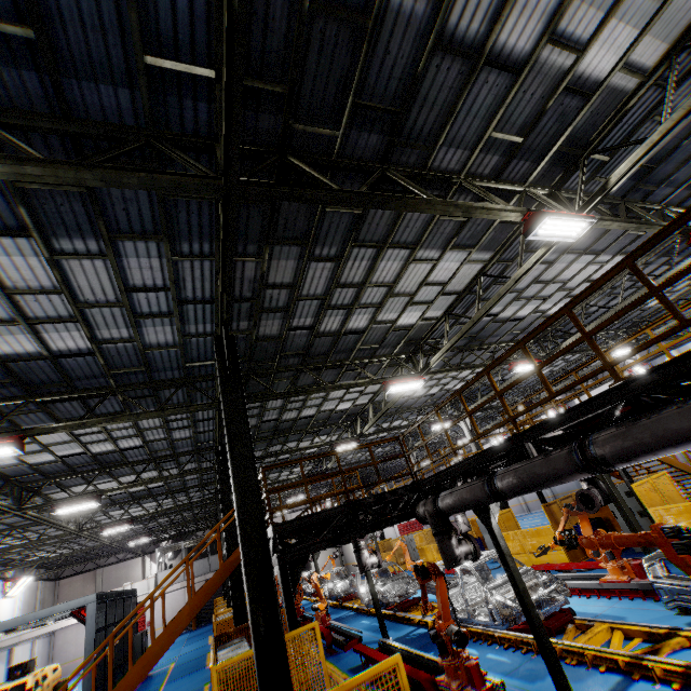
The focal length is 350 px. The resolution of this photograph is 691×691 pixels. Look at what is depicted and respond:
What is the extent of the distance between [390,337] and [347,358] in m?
1.84

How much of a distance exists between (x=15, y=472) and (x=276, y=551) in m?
12.6

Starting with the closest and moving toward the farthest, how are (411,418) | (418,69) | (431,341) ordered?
(418,69)
(431,341)
(411,418)

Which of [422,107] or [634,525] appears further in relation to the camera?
[634,525]

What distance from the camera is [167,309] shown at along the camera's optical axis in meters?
8.13

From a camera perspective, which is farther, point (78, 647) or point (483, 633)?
point (78, 647)

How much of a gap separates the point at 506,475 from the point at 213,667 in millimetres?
6176

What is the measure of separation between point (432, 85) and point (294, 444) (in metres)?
19.4

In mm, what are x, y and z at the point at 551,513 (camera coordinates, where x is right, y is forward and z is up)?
(8655, 14539, -7065)

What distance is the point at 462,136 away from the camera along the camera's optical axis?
256 inches

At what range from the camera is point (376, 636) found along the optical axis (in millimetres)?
13078

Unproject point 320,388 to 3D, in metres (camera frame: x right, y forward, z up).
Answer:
(-0.89, 12.18, -1.50)

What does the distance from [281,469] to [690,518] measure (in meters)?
22.4

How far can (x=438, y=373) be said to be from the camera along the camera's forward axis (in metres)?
14.2

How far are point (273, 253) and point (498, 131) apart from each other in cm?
506

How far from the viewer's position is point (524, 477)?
5.61 m

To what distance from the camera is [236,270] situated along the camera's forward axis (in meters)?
7.72

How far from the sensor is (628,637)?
7.32 metres

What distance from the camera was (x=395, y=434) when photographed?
27.2m

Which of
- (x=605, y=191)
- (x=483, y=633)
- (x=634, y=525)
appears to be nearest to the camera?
(x=605, y=191)

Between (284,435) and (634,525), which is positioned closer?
(634,525)

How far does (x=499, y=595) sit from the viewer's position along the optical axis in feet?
28.6

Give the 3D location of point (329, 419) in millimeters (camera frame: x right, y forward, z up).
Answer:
(-866, 19109, -4091)
